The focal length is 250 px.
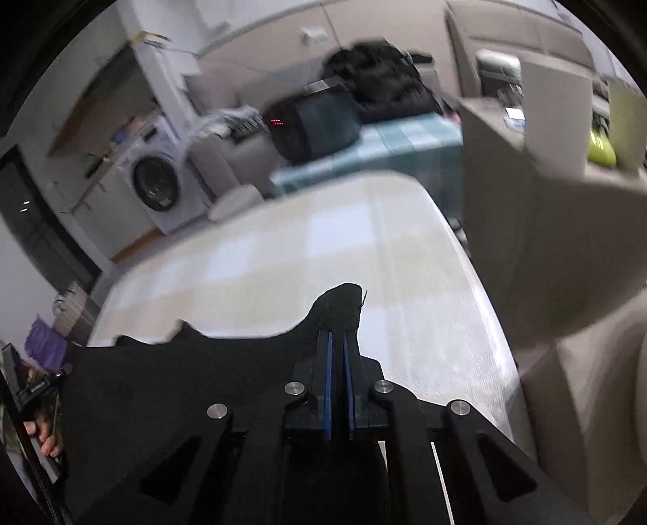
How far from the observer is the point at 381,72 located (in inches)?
29.39

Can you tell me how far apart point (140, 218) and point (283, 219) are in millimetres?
2421

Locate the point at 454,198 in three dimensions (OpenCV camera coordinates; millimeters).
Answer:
(395, -254, 703)

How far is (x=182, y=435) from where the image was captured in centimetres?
5.2

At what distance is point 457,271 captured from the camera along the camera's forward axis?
0.186 meters

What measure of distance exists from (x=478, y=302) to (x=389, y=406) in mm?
131

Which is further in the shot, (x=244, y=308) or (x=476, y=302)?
(x=244, y=308)

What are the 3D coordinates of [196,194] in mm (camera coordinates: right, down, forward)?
(-1065, -645, 1653)

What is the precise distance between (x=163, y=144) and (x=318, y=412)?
1.934m

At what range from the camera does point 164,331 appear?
0.252 metres

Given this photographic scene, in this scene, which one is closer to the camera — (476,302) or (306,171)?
(476,302)

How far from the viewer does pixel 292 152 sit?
0.685 m

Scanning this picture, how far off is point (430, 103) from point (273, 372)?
3.345ft

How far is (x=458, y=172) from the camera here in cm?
62.6

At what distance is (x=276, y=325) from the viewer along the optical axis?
205 mm

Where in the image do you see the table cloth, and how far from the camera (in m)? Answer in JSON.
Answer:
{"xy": [303, 250], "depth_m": 0.260}

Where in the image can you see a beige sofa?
(565,283)

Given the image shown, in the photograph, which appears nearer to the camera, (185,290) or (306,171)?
(185,290)

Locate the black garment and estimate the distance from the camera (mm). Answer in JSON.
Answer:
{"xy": [182, 372], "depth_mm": 190}

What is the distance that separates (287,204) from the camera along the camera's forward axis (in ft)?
1.105
